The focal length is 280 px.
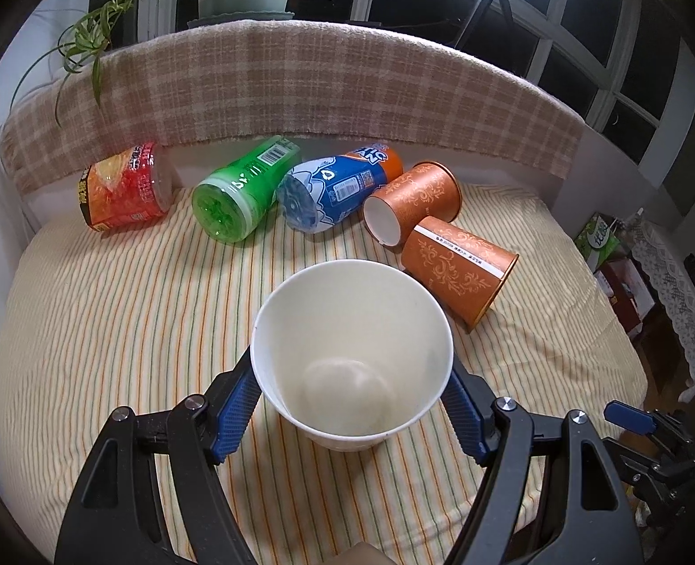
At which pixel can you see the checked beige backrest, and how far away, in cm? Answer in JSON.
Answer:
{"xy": [302, 84], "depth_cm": 22.4}

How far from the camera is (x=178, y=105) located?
201 mm

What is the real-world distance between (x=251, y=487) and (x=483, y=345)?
209mm

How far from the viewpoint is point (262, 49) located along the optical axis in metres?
0.183

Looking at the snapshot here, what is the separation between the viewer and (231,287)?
21.4 cm

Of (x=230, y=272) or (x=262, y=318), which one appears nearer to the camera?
(x=262, y=318)

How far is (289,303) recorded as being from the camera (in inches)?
4.55

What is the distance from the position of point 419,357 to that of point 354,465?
9.2cm

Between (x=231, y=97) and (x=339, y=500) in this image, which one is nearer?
(x=339, y=500)

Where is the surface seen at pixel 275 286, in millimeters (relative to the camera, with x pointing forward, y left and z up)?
(222, 59, -4)

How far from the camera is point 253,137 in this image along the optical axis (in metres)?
0.260

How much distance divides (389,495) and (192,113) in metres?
0.374

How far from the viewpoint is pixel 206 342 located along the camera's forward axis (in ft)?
0.597

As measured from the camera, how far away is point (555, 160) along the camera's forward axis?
1.139 ft

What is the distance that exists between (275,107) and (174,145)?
0.123 m

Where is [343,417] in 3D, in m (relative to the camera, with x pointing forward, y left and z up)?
(0.140, 0.002, -0.075)

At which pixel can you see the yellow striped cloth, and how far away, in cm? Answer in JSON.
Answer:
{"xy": [124, 316], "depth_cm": 17.6}

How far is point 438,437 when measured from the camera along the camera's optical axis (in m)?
0.163

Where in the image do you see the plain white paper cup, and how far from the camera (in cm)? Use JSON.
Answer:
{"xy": [352, 356], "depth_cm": 15.0}

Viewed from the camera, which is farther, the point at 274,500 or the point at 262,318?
the point at 274,500
